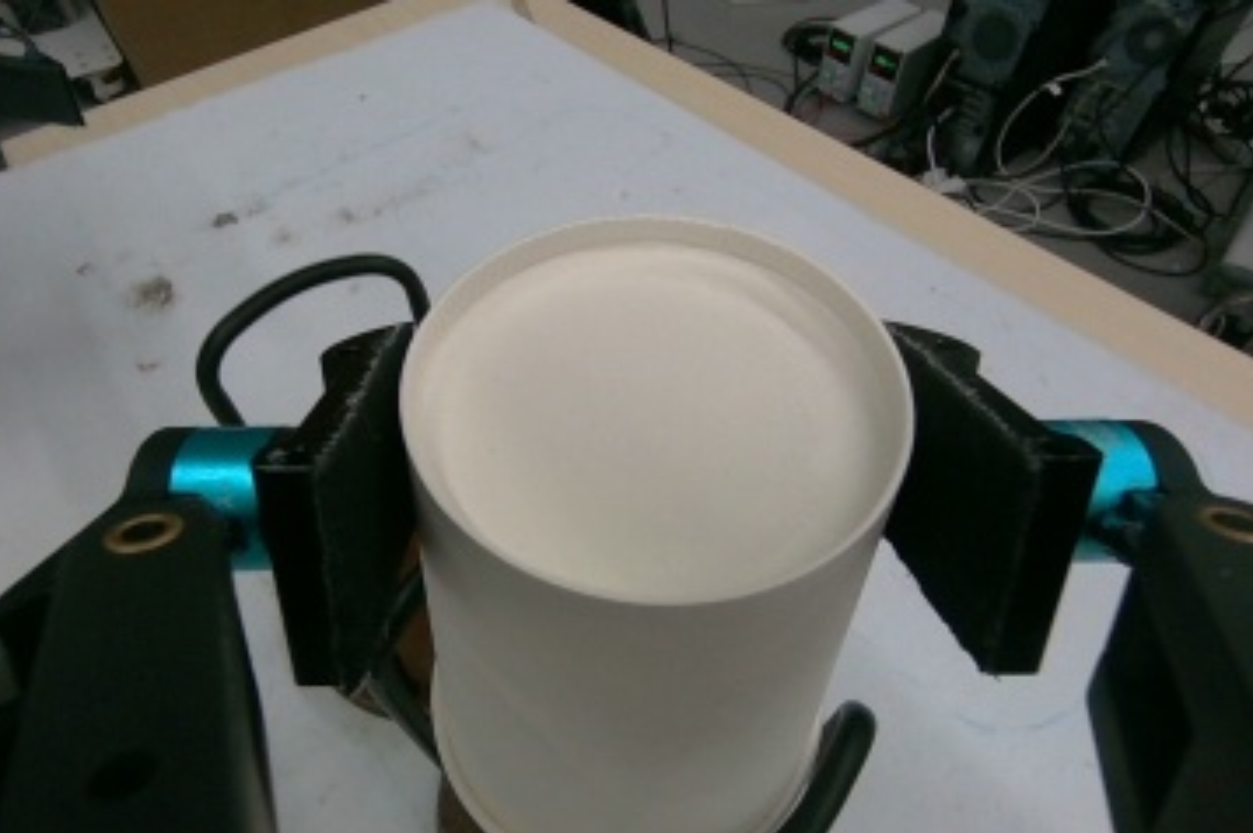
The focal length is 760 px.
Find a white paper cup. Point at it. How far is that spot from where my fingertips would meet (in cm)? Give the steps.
Where the fingertips would meet: at (640, 463), depth ~ 11.2 cm
White paper cup: at (656, 393), depth ~ 9.0 cm
Forward = object depth - fingertip depth = 9.0 - 11.2 = -2.2 cm
Right of the fingertips ~ 0.0 cm
Down from the fingertips ~ -1.0 cm
Straight-line distance = sqrt(forward**2 + right**2 + down**2) = sqrt((-2.2)**2 + 0.0**2 + (-1.0)**2) = 2.4 cm
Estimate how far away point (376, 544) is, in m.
0.086
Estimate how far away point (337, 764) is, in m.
0.255
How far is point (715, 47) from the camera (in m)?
2.004
